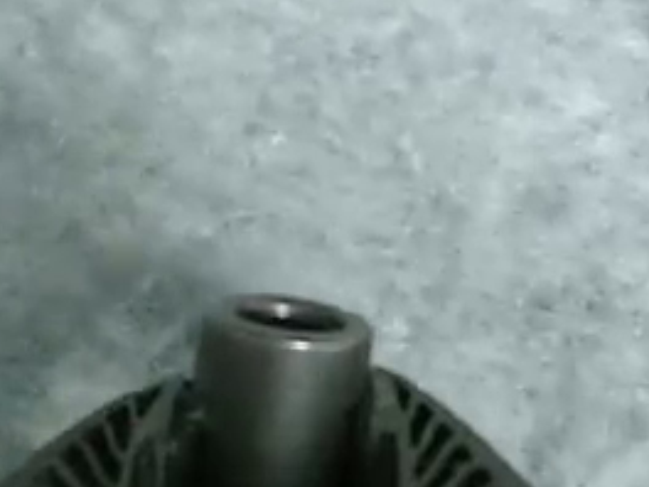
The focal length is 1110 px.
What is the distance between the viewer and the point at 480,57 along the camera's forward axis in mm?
200

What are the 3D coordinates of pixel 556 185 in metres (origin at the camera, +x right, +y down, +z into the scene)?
(0.039, -0.010, 0.188)

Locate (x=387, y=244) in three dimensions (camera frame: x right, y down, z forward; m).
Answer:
(0.010, 0.000, 0.184)

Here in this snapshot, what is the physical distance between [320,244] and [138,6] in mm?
61

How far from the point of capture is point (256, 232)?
185 millimetres

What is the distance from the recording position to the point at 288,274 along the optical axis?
181 millimetres

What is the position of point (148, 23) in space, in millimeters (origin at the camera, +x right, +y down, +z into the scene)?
(-33, -41, 204)

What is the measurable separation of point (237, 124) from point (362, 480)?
0.294 ft

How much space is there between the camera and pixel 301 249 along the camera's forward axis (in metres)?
0.183

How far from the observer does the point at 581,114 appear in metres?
0.194

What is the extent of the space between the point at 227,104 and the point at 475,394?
6.7cm

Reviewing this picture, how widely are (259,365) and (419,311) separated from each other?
0.217ft

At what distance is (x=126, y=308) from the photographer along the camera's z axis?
0.588ft

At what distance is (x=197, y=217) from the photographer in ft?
0.611

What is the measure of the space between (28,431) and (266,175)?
57 millimetres

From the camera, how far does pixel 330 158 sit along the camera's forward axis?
0.191 meters

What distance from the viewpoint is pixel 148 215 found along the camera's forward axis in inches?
7.35
